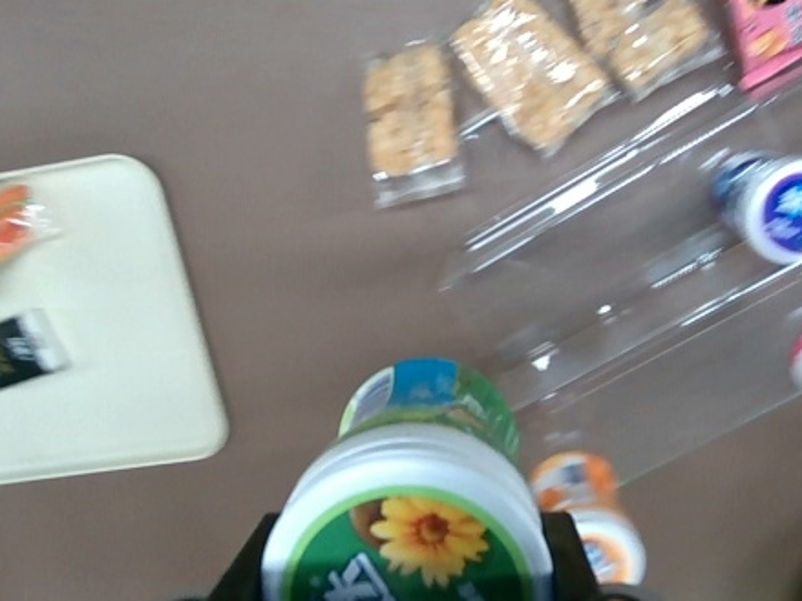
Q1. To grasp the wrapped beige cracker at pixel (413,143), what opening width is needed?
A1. Probably around 6.2 cm.

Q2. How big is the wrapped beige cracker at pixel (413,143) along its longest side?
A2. I'd say 10.5 cm.

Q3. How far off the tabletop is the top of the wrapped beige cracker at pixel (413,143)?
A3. Its top is 5.7 cm up.

